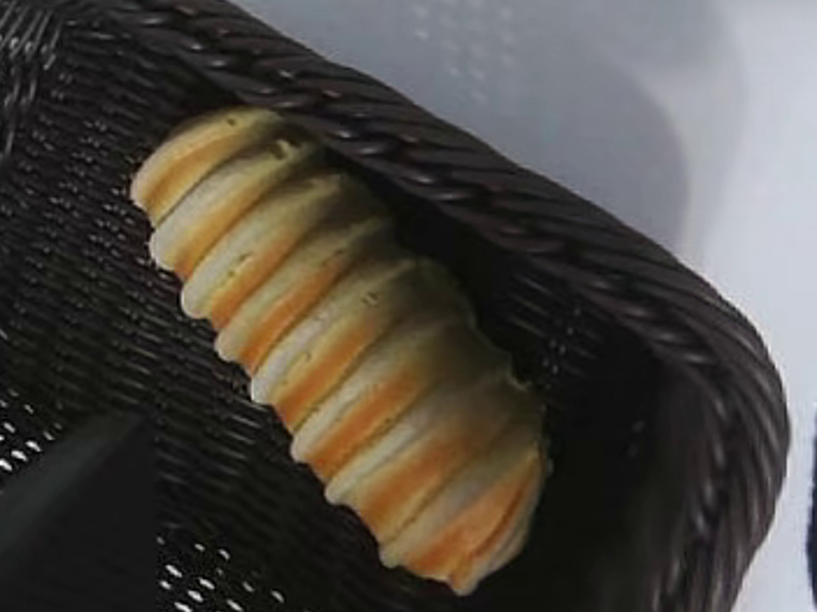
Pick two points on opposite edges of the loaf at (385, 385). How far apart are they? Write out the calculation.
True size ≈ 13.9 cm
Opposite edges: (190, 123), (513, 556)
Size in the image = √((513 - 190)² + (556 - 123)²) = 540 px
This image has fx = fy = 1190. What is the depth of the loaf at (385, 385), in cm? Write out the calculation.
Depth = focal length · true size / size in the image = 1190 · 13.9 / 540 = 30.6 cm
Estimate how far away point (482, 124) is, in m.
0.334
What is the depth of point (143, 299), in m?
0.357
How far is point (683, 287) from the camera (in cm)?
21.9
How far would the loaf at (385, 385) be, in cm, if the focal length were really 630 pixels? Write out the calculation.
Depth = focal length · true size / size in the image = 630 · 13.9 / 540 = 16.2 cm
